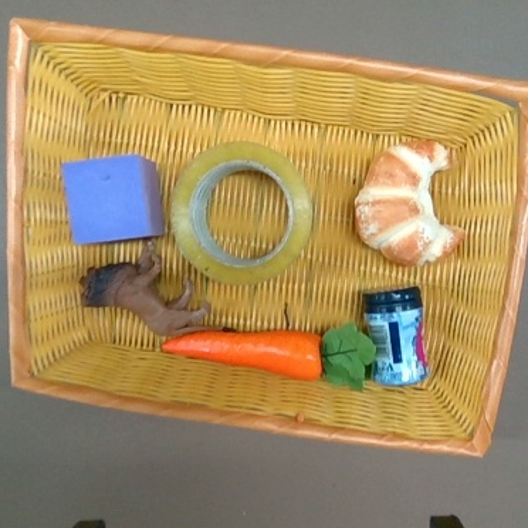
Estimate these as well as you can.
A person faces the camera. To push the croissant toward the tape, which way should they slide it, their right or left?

right

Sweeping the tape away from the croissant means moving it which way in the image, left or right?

left

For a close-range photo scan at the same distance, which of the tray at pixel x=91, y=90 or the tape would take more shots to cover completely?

the tray

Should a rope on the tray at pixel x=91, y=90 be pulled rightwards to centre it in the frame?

yes

